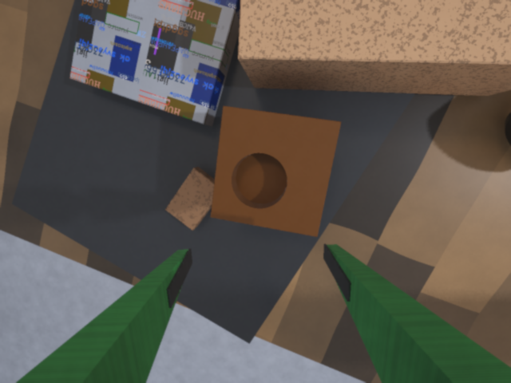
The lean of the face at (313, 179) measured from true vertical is 90 degrees.
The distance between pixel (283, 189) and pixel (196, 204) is 9.7 cm.
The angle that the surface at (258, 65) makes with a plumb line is 0 degrees.
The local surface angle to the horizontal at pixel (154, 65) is 0 degrees.
